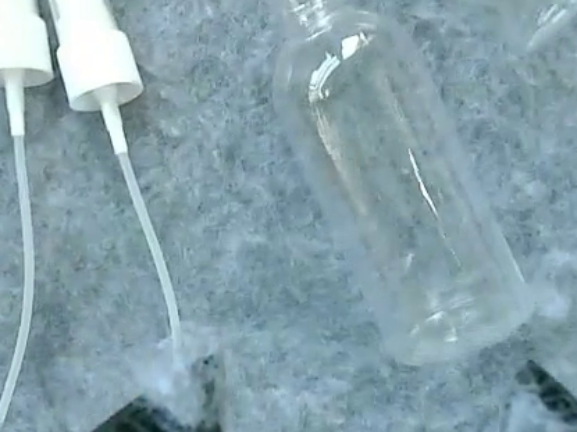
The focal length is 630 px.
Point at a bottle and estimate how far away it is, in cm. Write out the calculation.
Location: (384, 157)
Endpoints: (316, 192), (452, 129)
Apparent size = √((452 - 316)² + (192 - 129)²) = 150 px
Actual size ≈ 4.5 cm
Depth = focal length × actual size / apparent size = 630 × 4.5 / 150 = 18.9 cm
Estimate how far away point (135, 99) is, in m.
0.20
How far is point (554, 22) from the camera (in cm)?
18.4
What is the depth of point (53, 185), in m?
0.21
